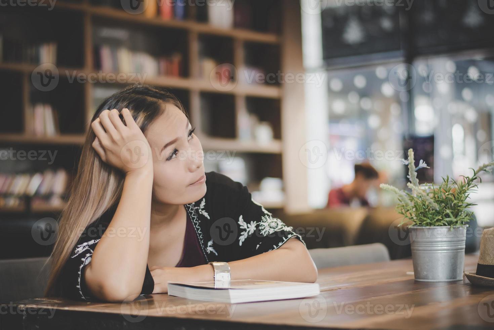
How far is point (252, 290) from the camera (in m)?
1.037
